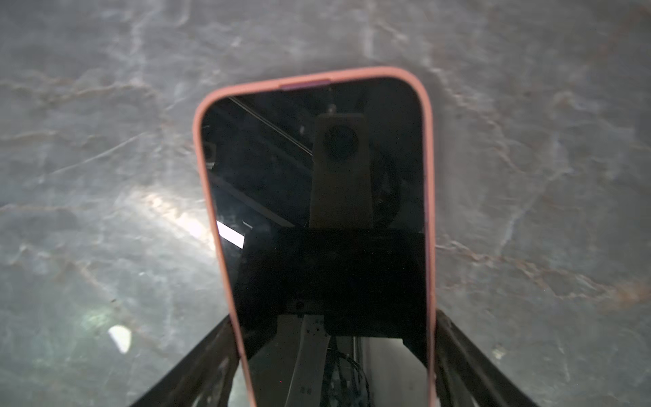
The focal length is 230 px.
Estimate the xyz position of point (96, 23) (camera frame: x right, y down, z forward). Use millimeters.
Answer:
(-77, -52, 74)

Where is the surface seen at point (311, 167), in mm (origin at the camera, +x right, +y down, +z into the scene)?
(-8, -9, 81)

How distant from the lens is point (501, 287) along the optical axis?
95mm

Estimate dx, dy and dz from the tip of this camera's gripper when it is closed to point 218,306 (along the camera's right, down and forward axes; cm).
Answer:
(-4.7, -0.7, 0.1)

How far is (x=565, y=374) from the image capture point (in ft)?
0.343

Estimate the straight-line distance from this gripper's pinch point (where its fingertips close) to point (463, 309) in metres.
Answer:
0.056

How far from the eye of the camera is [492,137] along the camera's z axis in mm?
83

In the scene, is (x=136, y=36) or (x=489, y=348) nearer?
(x=136, y=36)

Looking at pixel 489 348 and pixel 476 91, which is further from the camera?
pixel 489 348

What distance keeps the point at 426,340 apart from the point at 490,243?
4.3 centimetres

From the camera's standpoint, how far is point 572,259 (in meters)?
0.093

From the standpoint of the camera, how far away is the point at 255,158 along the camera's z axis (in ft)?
0.266

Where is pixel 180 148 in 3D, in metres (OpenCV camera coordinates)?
(-0.055, -0.016, 0.082)

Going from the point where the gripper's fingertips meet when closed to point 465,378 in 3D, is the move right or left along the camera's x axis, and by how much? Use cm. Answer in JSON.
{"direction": "right", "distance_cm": 3.8}

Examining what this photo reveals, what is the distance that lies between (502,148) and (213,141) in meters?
0.104

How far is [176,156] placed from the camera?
0.083 meters

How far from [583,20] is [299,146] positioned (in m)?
0.103

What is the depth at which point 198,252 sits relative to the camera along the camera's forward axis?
90 mm

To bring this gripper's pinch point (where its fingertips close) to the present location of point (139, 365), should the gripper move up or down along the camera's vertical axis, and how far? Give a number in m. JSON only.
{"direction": "down", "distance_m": 0.019}

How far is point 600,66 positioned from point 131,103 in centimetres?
16.3

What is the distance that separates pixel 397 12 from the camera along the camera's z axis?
7.5cm

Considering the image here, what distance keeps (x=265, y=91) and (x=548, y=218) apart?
0.115m

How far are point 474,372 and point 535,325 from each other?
0.061 m

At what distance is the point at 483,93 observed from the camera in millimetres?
80
